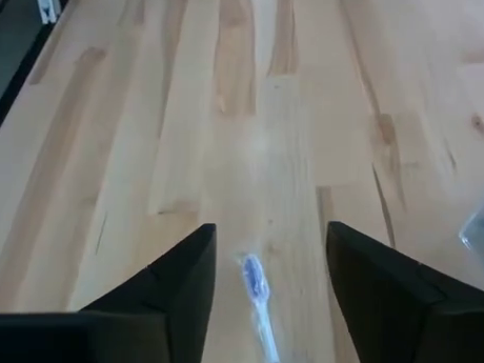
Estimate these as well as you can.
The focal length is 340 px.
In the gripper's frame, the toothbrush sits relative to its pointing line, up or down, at 8.0 centimeters down.
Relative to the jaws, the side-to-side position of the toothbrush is 0.6 centimeters left.
